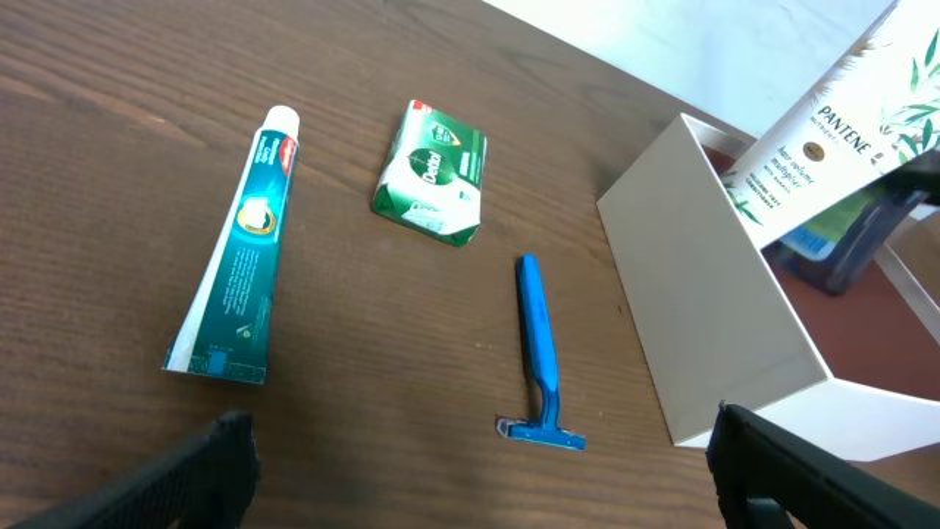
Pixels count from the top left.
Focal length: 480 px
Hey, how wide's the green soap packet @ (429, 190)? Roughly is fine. 5 cm
